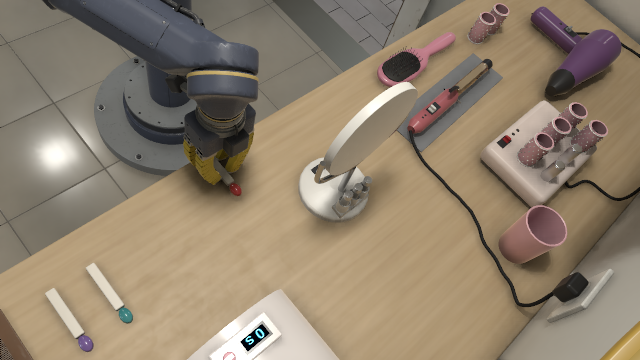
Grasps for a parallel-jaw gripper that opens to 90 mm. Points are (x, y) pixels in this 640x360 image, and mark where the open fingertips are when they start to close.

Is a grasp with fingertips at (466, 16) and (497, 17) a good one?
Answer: No

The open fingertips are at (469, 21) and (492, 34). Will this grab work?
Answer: Yes

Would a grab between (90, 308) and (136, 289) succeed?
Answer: Yes

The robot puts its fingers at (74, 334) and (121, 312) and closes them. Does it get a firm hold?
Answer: No

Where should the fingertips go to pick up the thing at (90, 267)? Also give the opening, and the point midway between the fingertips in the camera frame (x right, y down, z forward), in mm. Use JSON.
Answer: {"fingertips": [[97, 301], [121, 285]], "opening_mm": 38, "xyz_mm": [-300, 162, 730]}

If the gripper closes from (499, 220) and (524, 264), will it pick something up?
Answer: No

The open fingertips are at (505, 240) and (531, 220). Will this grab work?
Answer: Yes

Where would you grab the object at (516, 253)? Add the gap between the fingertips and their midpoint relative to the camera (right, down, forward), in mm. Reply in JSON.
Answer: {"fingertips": [[513, 215], [537, 259]], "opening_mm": 79, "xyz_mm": [335, 93, 836]}

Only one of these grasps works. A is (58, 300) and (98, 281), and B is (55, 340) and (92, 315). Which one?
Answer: B

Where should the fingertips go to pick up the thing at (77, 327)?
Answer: [[54, 332], [83, 306]]

